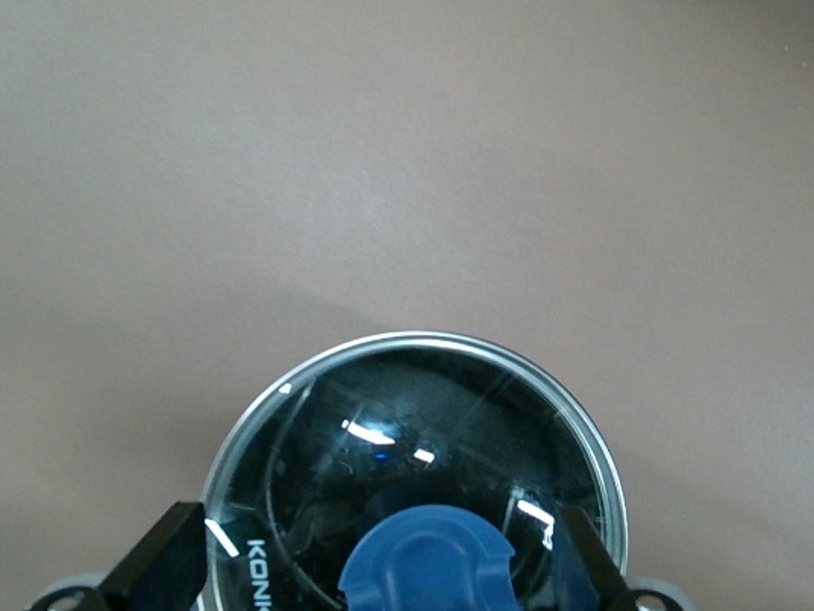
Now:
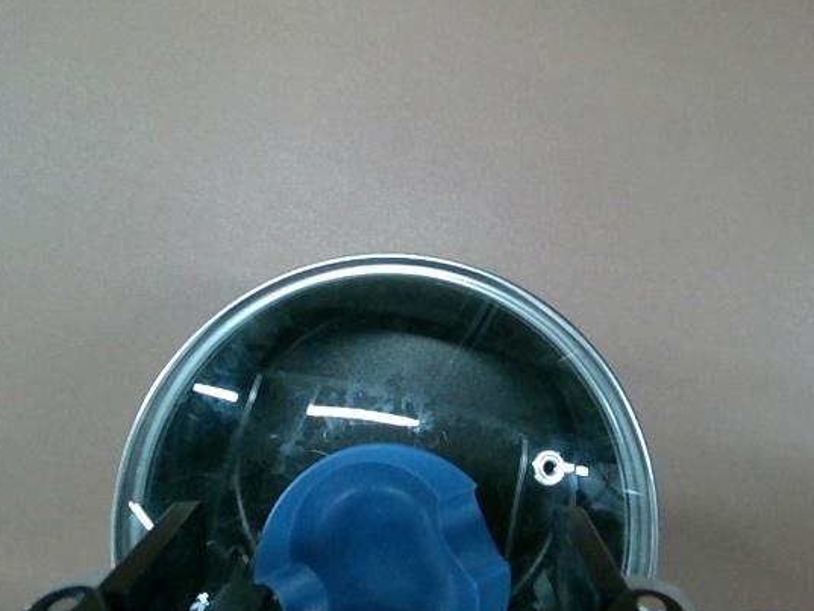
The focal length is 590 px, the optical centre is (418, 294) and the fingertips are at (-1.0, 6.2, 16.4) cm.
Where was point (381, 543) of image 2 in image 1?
[431, 577]
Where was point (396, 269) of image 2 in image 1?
[455, 345]
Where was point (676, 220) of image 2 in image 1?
[679, 335]
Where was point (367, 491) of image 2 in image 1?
[428, 537]
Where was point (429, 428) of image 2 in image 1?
[447, 464]
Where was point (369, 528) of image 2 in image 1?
[424, 565]
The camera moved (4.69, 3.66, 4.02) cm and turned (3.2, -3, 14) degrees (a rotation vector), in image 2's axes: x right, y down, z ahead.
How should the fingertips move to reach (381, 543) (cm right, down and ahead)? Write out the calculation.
Match in image 1: (431, 577)
Lens distortion: small
Without the rotation = (431, 577) rotated by (-3.2, 3, -14) degrees = (537, 604)
Parallax in x = 537 - 381 = 156 px
Pixels from centre = 537 - 418 = 119 px
Depth = (focal length · move right - pixels from centre · move ahead) / parallax = (590 · 4.69 - 119 · 4.02) / 156 = (2767.1 - 478.38) / 156 = 2288.72 / 156 = 14.7 cm
Right of the camera = (x - centre x) · depth / focal length = (381 - 418) · 14.7 / 590 = -0.9 cm
Down from the camera = (y - centre y) · depth / focal length = (543 - 294) · 14.7 / 590 = 6.2 cm
From the fingertips = (right, down, depth) - fingertips = (-0.9, 6.2, 14.7) - (-1.0, 6.2, 16.4) = (0.1, 0.0, -1.7) cm
Between the fingers? yes
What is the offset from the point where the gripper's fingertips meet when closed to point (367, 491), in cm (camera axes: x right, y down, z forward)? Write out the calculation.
Match in image 1: (428, 537)
Lens distortion: small
Without the rotation = (428, 537) rotated by (-3.2, 3, -14) degrees = (524, 564)
Parallax in x = 524 - 367 = 157 px
Pixels from centre = 524 - 418 = 106 px
Depth = (focal length · move right - pixels from centre · move ahead) / parallax = (590 · 4.69 - 106 · 4.02) / 157 = (2767.1 - 426.12) / 157 = 2340.98 / 157 = 14.9 cm
Right of the camera = (x - centre x) · depth / focal length = (367 - 418) · 14.9 / 590 = -1.3 cm
Down from the camera = (y - centre y) · depth / focal length = (491 - 294) · 14.9 / 590 = 5.0 cm
From the fingertips = (right, down, depth) - fingertips = (-1.3, 5.0, 14.9) - (-1.0, 6.2, 16.4) = (-0.3, -1.2, -1.5) cm
Between the fingers? maybe
